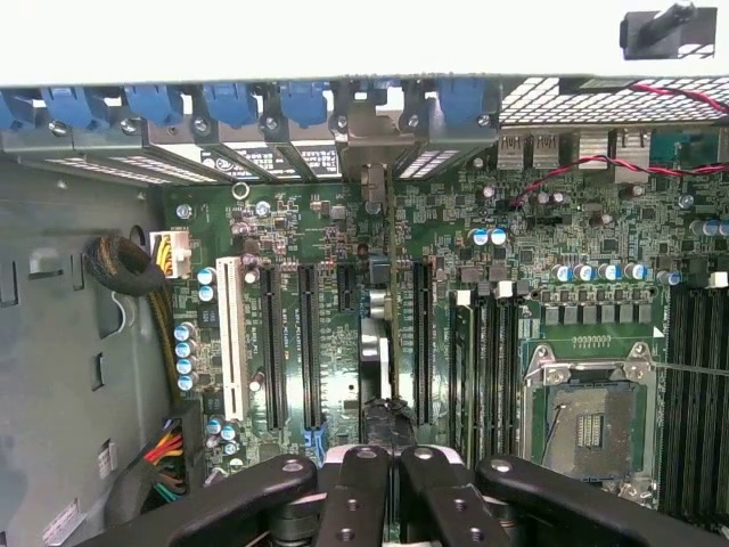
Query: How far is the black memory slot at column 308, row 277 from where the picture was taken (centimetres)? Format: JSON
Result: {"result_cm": 23.7}
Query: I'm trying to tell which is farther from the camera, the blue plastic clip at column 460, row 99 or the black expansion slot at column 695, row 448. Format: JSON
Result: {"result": "black expansion slot"}
